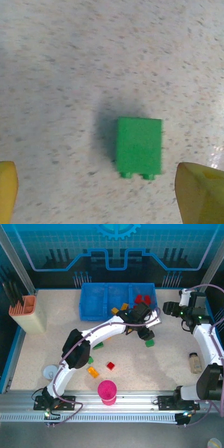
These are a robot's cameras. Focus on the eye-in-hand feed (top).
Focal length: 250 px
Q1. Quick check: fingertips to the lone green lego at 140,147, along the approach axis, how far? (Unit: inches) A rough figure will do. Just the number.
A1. 3

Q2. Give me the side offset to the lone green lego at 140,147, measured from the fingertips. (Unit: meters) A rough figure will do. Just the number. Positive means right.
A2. 0.03

